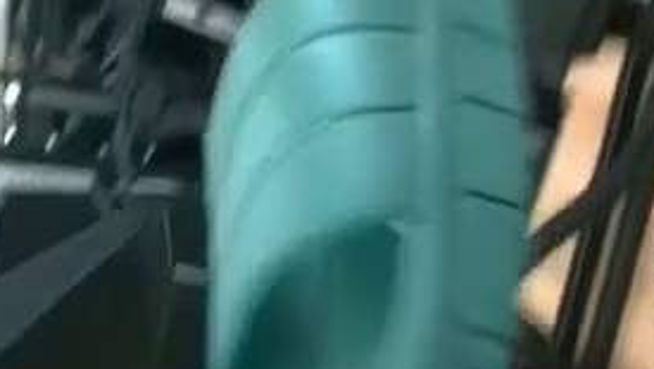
Q1. Estimate the distance between the camera and point <645, 327>. Answer in a sentence.
A1. Point <645, 327> sits 74.2 cm from the camera.

Q2. Estimate the distance between the camera and point <638, 196>. Answer in a sentence.
A2. Point <638, 196> sits 74.1 cm from the camera.

Q3. Estimate the distance between the camera and point <557, 315>. Answer in a sentence.
A3. Point <557, 315> sits 84.5 cm from the camera.

Q4. Estimate the distance between the camera and point <638, 367>. Answer in a sentence.
A4. Point <638, 367> sits 74.6 cm from the camera.

Q5. Estimate the distance between the camera and point <610, 270>. Answer in a sentence.
A5. Point <610, 270> sits 77.3 cm from the camera.

